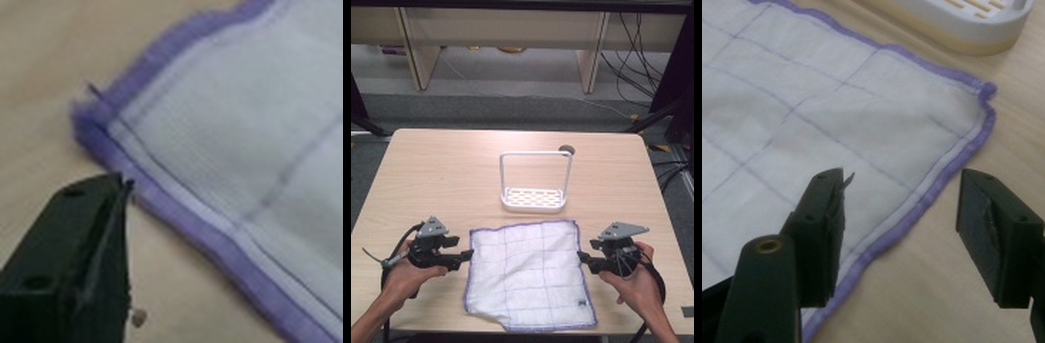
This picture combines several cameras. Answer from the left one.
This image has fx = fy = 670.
How far away from the viewer does point (59, 29) sit? Report lengths in centimetres. No need to be exact. 18
Checking: how far is point (111, 87) from point (59, 29)? Report lengths in centimetres. No need to be exact. 2
what is distance of point (81, 29) to the camera
Report lengths in centimetres. No need to be exact. 18
How far away does point (341, 338) sit from the point where this was shot? Report lengths in centimetres. No need to be exact. 14
What's nearer the camera in this picture, point (194, 38) or point (17, 292)? point (17, 292)
Report the depth value at point (182, 62). Report lengths in centimetres. No need to be exact. 18
